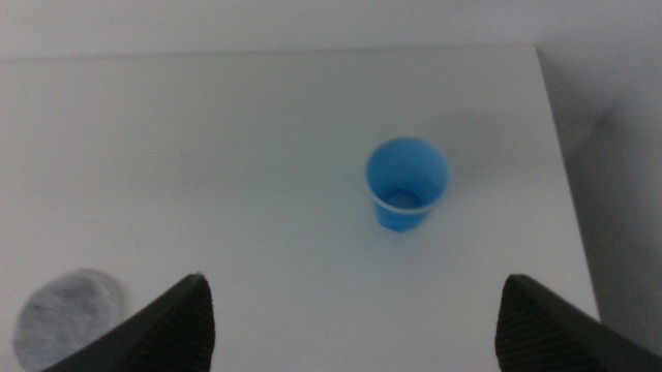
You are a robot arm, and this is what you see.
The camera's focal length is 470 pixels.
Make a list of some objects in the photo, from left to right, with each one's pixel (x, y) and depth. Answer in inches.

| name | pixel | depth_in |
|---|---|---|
| gray round object | [69, 312] | 16.2 |
| blue plastic cup | [407, 178] | 17.2 |

